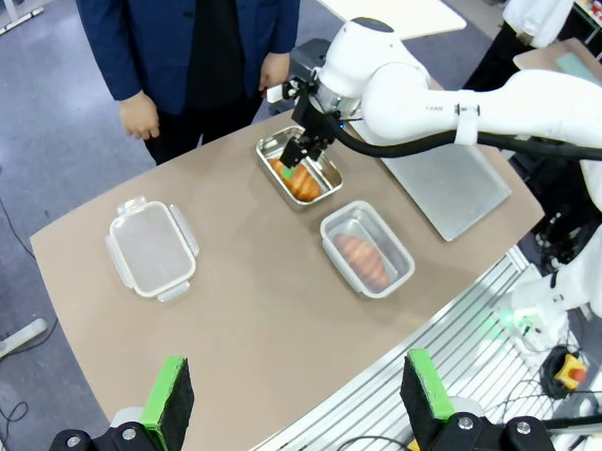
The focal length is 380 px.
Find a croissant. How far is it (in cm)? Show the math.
Location: (364, 257)
Edge pixels: (345, 234), (386, 287)
Span in pixels = sqrt((386 - 345)^2 + (287 - 234)^2) = 67 px
True span: about 14.0 cm
Depth = focal length * true span / span in pixels = 380 * 14.0 / 67 = 79.4 cm
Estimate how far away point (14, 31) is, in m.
2.011
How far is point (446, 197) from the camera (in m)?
0.898
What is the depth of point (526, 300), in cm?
91.2
